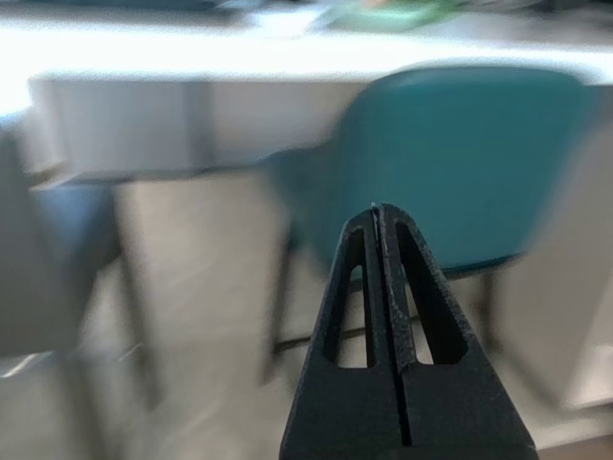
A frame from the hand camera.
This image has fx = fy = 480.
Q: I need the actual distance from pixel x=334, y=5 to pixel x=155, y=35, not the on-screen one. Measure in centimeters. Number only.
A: 35.3
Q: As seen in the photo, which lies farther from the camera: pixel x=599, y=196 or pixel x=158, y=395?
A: pixel x=158, y=395
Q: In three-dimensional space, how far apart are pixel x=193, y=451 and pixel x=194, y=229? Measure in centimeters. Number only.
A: 98.8
